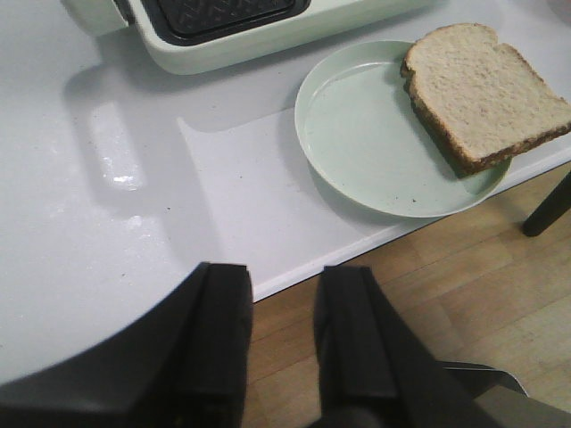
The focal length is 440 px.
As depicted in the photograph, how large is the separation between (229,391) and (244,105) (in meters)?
0.34

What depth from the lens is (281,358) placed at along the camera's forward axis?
40.92 inches

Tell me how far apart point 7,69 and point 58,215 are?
0.17 m

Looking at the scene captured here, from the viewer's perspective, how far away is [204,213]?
34.2cm

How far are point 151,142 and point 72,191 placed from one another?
7.2 centimetres

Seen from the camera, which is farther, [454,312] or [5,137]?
[454,312]

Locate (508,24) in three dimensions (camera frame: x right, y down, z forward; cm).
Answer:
(23.2, -17.7, 46.0)

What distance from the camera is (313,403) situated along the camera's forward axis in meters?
1.00

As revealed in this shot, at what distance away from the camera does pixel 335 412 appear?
6.6 centimetres

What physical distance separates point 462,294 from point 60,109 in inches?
40.30

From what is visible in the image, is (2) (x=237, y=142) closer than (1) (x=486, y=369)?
Yes

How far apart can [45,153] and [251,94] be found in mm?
180

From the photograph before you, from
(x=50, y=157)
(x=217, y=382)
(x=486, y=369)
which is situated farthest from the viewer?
(x=486, y=369)

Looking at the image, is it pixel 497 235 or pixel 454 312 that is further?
pixel 497 235

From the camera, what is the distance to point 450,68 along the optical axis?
0.39m

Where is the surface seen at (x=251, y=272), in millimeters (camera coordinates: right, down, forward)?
(-26, 58, 322)

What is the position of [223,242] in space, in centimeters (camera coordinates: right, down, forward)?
(-4.8, 3.6, 33.1)

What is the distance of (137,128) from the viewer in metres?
0.38

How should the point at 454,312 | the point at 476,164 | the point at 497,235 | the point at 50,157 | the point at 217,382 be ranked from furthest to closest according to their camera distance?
the point at 497,235
the point at 454,312
the point at 50,157
the point at 476,164
the point at 217,382

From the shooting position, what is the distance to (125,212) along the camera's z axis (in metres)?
0.34

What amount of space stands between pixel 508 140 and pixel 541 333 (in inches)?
36.81

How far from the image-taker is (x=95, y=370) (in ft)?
0.22

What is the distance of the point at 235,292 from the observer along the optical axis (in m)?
0.10
